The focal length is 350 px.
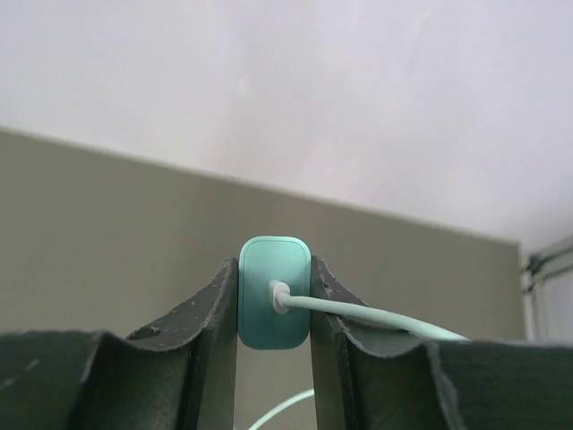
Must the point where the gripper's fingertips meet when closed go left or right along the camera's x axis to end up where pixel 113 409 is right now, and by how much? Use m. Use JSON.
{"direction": "left", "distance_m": 0.017}

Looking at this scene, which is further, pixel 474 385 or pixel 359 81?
pixel 359 81

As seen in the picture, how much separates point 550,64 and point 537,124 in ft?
0.21

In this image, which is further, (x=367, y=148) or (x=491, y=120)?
(x=367, y=148)

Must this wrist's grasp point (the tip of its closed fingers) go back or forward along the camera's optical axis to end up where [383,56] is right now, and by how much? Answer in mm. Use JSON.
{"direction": "forward", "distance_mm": 132}

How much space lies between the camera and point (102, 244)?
0.42 meters

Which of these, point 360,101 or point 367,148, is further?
point 367,148

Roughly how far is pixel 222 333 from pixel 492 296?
1.435 ft

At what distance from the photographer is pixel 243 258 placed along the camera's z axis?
132 millimetres

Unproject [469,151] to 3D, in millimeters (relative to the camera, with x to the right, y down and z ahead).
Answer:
(185, -67, 352)

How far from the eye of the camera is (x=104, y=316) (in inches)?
15.34

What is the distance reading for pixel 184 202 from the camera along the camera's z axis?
0.46 m

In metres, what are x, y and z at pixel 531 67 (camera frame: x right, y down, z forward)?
(0.184, -0.113, 0.261)

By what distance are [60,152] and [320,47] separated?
1.283 feet

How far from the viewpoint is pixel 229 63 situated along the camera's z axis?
31.9 cm

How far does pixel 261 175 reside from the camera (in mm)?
469

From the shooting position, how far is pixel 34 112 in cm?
45.8

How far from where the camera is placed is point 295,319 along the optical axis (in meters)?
0.13

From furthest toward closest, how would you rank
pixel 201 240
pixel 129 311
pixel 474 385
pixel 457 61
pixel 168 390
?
1. pixel 201 240
2. pixel 129 311
3. pixel 457 61
4. pixel 168 390
5. pixel 474 385

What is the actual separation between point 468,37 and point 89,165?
45.8 centimetres

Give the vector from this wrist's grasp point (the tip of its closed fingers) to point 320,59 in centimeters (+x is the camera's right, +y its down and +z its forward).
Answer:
(3.3, -15.4, 14.7)

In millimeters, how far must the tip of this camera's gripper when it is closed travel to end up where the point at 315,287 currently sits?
31

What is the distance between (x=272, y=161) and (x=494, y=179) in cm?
25.4

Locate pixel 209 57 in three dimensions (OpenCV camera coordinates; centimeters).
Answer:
(-7.0, -14.6, 31.9)

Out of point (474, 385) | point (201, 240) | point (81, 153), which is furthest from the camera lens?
point (81, 153)

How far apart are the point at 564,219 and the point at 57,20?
579 mm

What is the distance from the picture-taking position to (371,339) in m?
0.07
